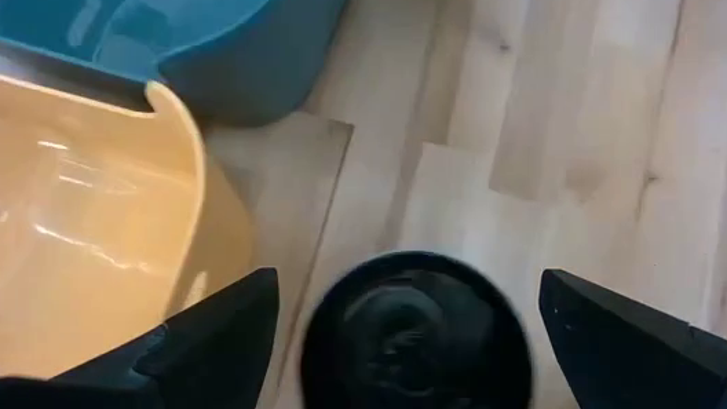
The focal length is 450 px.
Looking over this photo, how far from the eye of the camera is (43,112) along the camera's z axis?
24.1cm

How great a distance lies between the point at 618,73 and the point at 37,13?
38.2cm

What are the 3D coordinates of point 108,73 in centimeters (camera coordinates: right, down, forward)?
(-11.9, -6.1, 20.9)

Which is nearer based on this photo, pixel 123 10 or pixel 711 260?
pixel 711 260

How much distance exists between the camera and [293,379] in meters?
0.248

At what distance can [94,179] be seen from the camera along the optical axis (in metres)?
0.275

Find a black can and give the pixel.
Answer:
(416, 350)

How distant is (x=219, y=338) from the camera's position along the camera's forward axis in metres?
0.073

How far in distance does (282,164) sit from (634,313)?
224mm

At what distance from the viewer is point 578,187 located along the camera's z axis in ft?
0.854

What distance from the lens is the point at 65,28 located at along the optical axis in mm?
299

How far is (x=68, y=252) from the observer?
0.877 ft

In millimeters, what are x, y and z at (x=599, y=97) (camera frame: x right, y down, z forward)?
(146, -66, 271)

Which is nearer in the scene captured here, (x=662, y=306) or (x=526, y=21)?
(x=662, y=306)

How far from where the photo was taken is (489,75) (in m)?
0.279

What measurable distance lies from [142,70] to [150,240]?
0.110 m

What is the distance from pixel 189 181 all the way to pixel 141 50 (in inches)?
3.87

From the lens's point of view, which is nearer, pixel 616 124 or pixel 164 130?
pixel 164 130
